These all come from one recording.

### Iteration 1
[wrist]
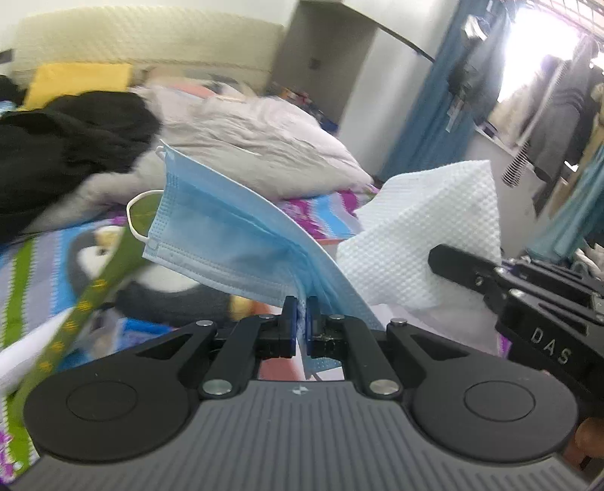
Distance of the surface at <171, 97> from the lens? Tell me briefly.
About 0.873 meters from the camera.
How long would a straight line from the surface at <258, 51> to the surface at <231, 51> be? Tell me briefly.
Just about 0.188 meters.
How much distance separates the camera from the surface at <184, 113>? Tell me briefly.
0.898 meters, roughly.

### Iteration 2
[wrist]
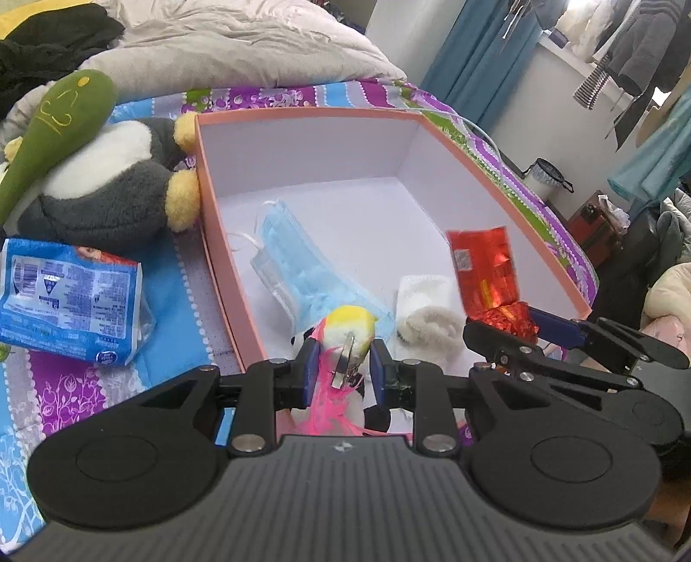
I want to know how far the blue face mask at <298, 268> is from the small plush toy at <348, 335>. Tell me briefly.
Straight line: 0.153 meters.
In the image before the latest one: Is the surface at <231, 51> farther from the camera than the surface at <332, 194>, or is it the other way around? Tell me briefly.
The surface at <231, 51> is the more distant one.
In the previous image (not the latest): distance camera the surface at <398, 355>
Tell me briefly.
Close to 0.081 meters.
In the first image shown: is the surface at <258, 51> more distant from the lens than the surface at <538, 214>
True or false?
true
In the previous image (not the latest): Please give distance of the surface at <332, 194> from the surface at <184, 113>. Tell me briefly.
Around 0.614 meters, point to point.
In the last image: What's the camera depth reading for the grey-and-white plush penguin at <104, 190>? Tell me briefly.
I'd say 0.217 meters.
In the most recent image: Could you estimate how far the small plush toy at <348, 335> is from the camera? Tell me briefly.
It's 0.153 meters away.
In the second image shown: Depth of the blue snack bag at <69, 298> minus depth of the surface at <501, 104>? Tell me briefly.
Just about -1.605 meters.
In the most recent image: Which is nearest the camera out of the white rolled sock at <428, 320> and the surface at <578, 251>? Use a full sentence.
The white rolled sock at <428, 320> is closer to the camera.
